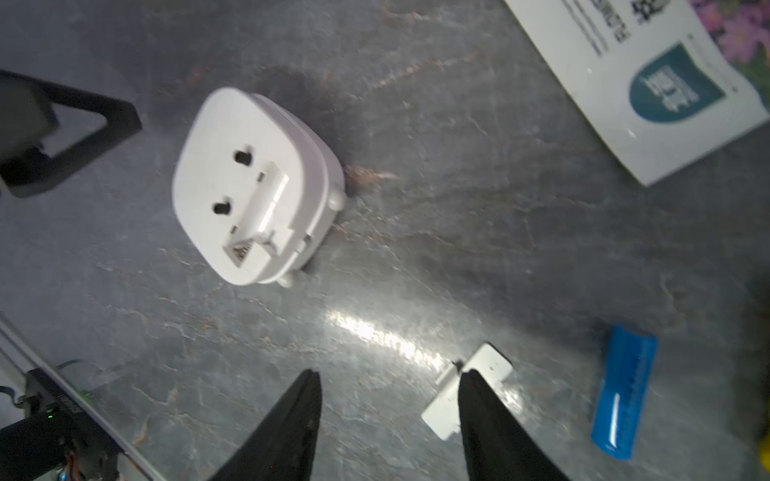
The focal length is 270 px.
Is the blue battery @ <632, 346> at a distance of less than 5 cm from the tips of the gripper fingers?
no
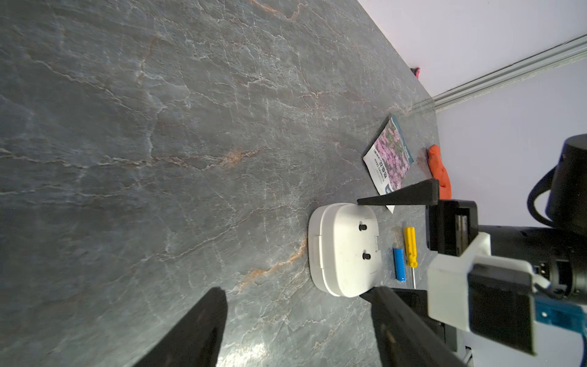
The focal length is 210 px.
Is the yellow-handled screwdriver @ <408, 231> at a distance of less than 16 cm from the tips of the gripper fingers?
no
